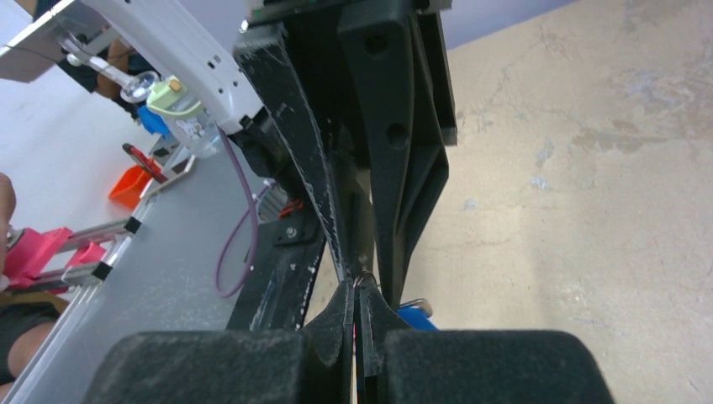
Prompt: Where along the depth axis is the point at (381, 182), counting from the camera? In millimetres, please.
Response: The depth is 143 millimetres.

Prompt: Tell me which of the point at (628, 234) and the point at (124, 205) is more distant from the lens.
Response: The point at (124, 205) sits farther back.

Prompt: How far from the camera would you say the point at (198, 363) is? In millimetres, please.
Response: Maybe 33 millimetres.

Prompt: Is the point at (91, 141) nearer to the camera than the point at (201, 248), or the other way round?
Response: It looks like the point at (201, 248) is nearer.

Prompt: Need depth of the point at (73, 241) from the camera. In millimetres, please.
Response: About 854 millimetres.

